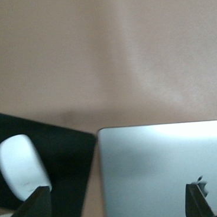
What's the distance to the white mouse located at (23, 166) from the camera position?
385 mm
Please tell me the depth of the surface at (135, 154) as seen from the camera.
373 mm
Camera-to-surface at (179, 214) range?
368 mm
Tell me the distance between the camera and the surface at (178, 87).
359 mm
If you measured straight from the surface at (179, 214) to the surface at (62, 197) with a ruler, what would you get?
198 mm
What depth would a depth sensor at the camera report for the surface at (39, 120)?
399 mm
